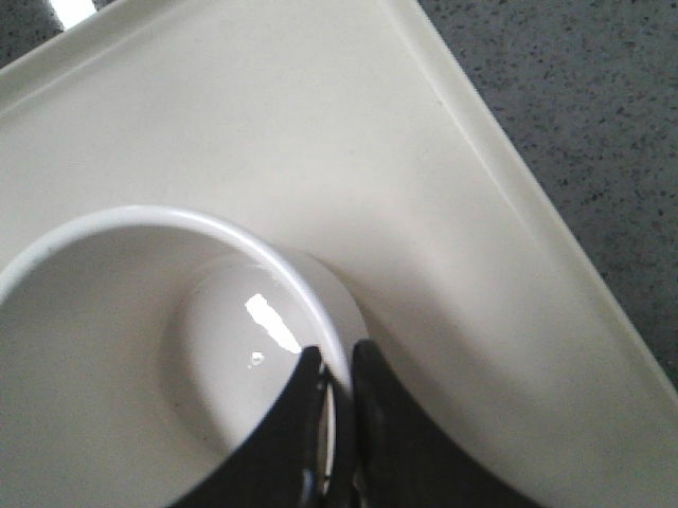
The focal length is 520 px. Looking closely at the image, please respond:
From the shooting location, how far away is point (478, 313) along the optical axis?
19.4 cm

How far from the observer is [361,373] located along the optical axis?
97 millimetres

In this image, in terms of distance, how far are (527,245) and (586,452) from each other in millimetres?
75

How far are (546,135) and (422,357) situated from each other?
98mm

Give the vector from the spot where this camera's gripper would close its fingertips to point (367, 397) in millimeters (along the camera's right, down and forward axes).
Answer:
(2, -5, -27)

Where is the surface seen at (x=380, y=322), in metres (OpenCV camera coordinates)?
(0.017, 0.031, 0.199)

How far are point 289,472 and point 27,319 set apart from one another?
0.094 m

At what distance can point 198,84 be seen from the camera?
0.221 m

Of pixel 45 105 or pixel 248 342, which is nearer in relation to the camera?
pixel 248 342

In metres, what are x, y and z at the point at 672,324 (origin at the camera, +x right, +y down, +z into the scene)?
(0.121, 0.030, 0.189)

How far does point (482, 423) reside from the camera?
7.43 inches

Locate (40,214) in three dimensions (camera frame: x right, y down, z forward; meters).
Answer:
(-0.124, -0.012, 0.221)

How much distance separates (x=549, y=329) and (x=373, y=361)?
112mm

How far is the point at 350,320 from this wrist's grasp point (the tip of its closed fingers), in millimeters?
75

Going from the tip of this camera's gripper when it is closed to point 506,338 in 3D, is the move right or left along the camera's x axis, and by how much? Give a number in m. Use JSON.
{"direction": "right", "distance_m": 0.060}

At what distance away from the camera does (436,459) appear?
7.0cm

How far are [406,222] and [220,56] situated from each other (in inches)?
4.16

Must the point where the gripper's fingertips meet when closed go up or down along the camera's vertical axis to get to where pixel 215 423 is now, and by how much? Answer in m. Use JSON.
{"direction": "down", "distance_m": 0.032}

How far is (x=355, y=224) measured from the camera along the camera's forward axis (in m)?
0.205

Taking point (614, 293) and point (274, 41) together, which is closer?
point (614, 293)

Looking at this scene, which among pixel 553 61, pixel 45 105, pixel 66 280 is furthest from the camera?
pixel 45 105

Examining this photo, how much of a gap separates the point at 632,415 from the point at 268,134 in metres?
0.170

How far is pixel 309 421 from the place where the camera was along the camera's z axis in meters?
0.082

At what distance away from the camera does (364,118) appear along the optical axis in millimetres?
210

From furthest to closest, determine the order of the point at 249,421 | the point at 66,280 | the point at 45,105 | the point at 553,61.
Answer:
the point at 45,105
the point at 553,61
the point at 249,421
the point at 66,280

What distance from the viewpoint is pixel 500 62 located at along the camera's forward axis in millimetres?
210

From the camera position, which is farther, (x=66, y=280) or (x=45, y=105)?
(x=45, y=105)
